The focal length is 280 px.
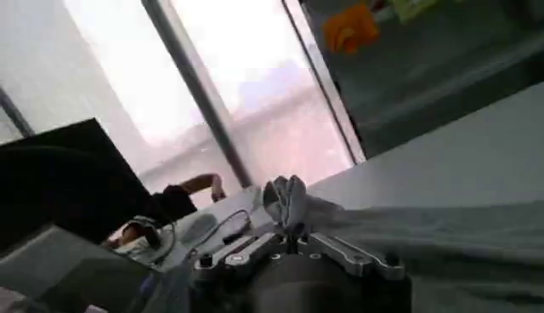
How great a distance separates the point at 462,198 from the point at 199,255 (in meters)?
0.471

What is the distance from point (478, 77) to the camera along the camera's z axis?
3.426 ft

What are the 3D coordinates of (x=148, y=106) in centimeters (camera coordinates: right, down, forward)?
(-81.7, -34.9, 183.1)

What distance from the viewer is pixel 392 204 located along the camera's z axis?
0.425 meters

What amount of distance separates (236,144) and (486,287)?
165.3 centimetres

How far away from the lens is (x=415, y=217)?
0.373m

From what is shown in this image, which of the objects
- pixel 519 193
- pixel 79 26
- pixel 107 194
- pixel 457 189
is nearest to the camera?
pixel 519 193

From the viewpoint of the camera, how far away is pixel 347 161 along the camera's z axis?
1.755 metres

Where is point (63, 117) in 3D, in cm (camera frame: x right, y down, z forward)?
(-142.3, -28.6, 188.7)

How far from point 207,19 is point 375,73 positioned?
1.004 metres

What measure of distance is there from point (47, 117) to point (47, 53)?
1.395ft

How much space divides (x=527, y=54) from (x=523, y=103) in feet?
2.420

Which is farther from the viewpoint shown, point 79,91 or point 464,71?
point 79,91

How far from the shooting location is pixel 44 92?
72.64 inches

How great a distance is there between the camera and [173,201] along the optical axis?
166.1cm

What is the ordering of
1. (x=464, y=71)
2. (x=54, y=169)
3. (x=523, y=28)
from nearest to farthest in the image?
1. (x=54, y=169)
2. (x=464, y=71)
3. (x=523, y=28)

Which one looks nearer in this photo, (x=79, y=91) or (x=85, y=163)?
(x=85, y=163)

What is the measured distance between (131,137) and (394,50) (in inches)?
66.77

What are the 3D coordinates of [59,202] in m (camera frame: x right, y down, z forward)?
(-0.533, 0.105, 0.695)

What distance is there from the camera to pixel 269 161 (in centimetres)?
182.9

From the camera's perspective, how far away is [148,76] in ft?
5.823

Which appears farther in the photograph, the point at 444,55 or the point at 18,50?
the point at 18,50

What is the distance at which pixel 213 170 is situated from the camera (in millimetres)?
1911
